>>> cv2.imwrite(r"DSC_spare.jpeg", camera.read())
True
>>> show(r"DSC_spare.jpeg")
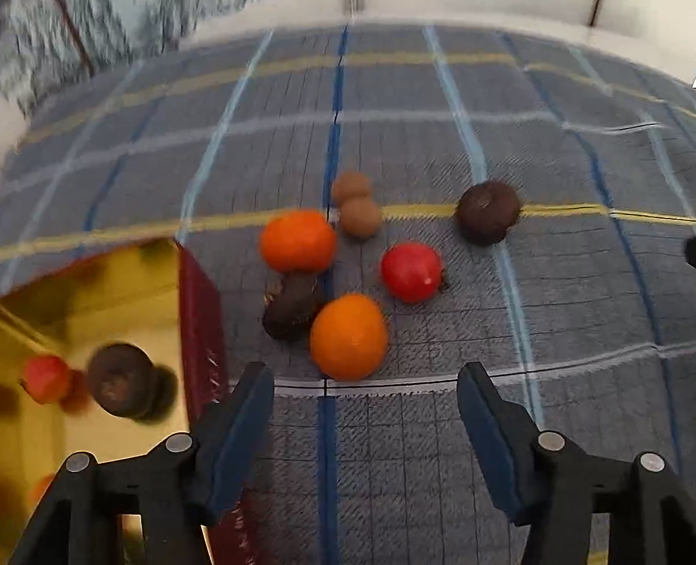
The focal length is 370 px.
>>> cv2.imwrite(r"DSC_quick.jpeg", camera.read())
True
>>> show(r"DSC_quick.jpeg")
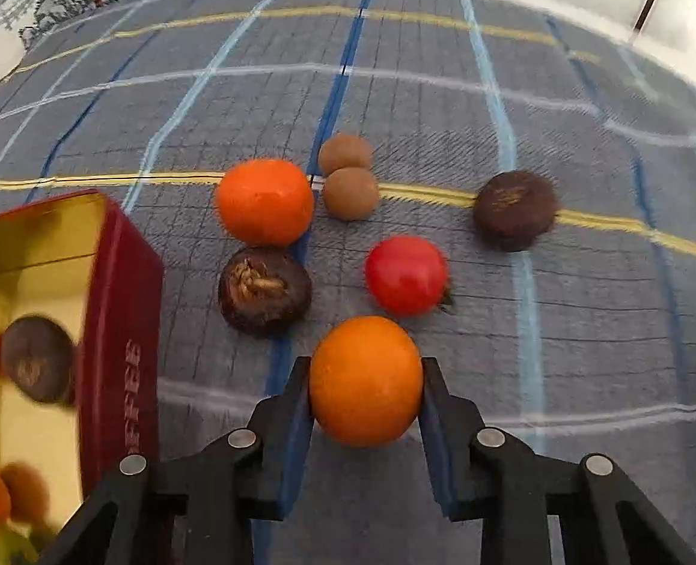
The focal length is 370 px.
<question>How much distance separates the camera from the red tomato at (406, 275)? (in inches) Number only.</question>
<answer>5.2</answer>
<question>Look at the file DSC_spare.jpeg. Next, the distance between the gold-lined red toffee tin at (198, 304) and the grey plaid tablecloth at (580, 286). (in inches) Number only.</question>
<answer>8.4</answer>
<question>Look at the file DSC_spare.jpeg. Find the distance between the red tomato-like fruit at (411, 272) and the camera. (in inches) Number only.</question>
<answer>7.1</answer>
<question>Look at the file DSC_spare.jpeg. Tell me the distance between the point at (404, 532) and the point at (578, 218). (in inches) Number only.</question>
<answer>8.8</answer>
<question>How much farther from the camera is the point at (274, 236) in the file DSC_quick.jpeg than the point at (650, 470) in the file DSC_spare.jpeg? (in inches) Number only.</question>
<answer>3.6</answer>
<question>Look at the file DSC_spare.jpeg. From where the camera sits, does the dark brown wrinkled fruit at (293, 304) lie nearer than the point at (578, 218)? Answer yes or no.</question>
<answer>yes</answer>
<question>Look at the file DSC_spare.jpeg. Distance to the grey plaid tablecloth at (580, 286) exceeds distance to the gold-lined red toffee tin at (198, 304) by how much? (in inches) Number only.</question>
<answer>1.0</answer>
